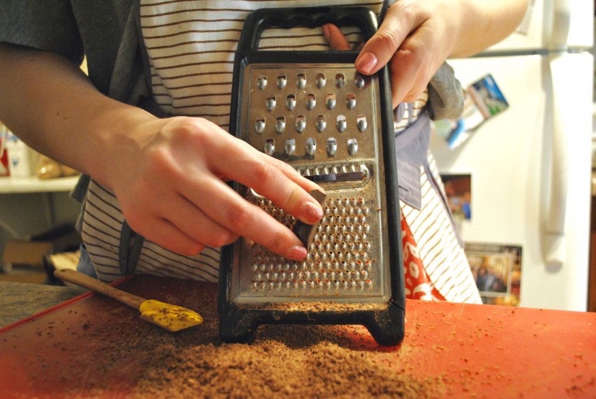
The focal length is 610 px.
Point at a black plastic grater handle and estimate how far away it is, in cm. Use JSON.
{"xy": [303, 21], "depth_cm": 53.8}
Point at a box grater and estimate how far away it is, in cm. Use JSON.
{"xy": [335, 159], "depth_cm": 48.5}
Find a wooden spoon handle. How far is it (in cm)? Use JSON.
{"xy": [98, 286], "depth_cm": 56.5}
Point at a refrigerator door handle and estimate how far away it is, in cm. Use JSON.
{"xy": [556, 165], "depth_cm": 103.5}
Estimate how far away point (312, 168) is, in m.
0.484
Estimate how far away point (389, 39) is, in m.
0.483
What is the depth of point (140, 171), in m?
0.438
